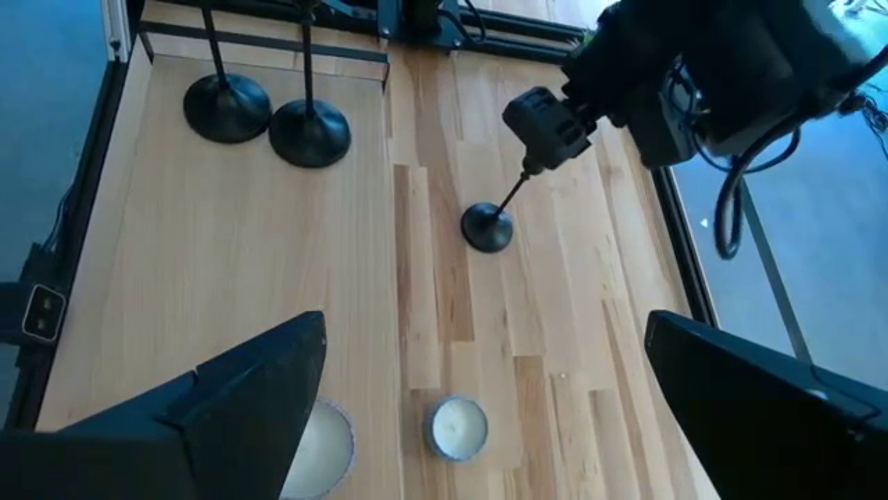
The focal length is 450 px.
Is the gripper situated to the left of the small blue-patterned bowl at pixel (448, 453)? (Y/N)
N
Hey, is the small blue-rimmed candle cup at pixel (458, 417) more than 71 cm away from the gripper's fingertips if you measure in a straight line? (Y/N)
N
